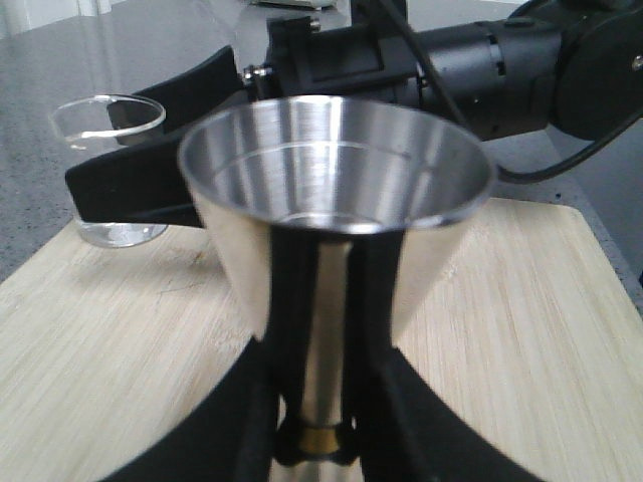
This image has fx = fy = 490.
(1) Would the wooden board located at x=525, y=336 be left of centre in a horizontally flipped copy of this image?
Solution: yes
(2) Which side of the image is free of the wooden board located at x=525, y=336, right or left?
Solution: left
